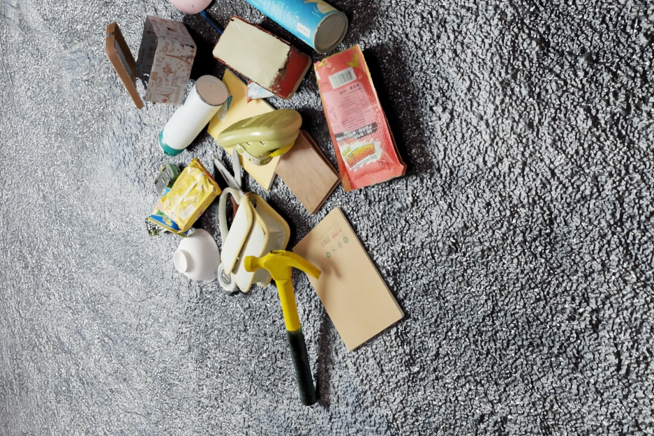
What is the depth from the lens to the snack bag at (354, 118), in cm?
97.4
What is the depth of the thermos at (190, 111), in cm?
128.8
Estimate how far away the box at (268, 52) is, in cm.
108.6
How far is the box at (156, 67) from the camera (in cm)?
125.4
